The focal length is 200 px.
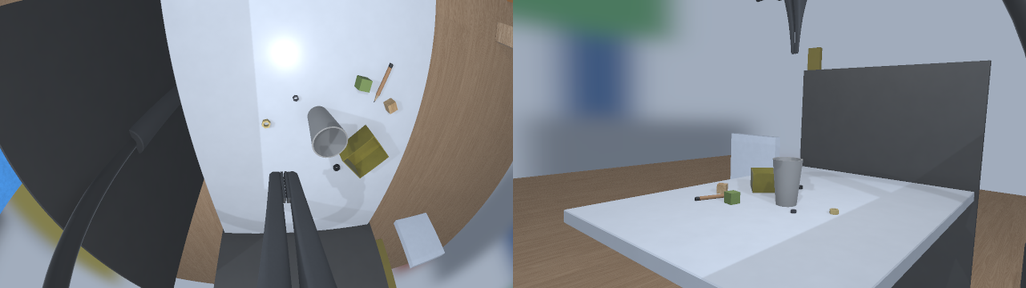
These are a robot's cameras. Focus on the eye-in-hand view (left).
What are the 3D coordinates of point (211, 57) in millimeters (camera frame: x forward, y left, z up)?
(388, 96, 185)

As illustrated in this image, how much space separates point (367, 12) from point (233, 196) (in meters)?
0.646

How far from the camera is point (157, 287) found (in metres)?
0.492

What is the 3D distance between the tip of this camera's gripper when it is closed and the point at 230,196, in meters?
0.567

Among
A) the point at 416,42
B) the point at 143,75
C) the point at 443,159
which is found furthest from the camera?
the point at 443,159

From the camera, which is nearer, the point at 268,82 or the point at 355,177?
the point at 268,82

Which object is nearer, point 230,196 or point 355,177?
point 355,177

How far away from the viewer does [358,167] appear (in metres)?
0.525

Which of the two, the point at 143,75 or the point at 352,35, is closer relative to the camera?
the point at 352,35

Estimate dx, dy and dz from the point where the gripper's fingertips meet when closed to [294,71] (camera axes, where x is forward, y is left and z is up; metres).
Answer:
(0.290, -0.066, 0.172)

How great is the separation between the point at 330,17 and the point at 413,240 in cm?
262.8

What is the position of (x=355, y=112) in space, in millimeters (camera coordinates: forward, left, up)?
(447, -248, 79)

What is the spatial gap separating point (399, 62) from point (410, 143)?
1332 mm

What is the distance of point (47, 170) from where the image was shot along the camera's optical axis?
214 millimetres

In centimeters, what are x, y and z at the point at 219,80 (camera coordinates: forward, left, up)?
(41.9, 8.2, 14.1)

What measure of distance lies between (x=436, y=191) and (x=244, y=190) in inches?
98.76

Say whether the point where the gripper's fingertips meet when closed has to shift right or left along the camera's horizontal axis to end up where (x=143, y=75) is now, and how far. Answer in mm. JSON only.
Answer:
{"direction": "left", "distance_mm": 379}

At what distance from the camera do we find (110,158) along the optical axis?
0.402 meters

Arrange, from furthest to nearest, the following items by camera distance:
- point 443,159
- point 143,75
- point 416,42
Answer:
1. point 443,159
2. point 143,75
3. point 416,42

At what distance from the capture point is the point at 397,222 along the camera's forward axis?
1.933 metres

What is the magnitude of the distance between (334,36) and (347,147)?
0.276 metres

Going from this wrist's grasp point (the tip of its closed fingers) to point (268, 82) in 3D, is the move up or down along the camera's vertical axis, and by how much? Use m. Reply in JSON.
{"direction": "up", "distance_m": 0.152}

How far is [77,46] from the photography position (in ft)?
0.876

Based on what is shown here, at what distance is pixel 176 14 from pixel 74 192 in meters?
0.426

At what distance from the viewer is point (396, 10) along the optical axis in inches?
11.36

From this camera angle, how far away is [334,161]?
539 mm

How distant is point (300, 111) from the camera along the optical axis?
45.5 cm
